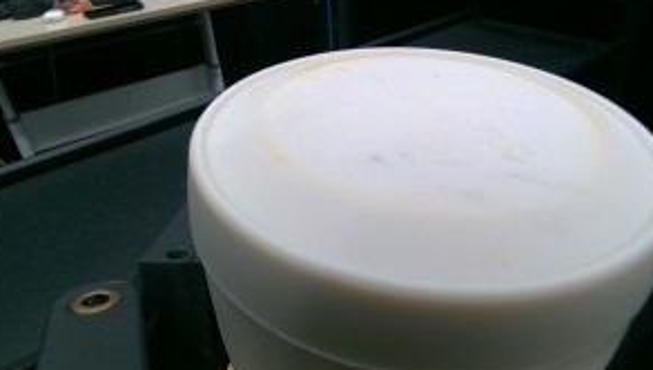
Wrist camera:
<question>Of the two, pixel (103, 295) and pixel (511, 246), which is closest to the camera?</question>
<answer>pixel (511, 246)</answer>
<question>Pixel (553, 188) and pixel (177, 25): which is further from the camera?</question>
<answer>pixel (177, 25)</answer>
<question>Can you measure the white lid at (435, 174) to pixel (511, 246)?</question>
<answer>1.4cm</answer>
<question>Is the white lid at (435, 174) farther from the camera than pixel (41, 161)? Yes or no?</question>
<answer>no</answer>
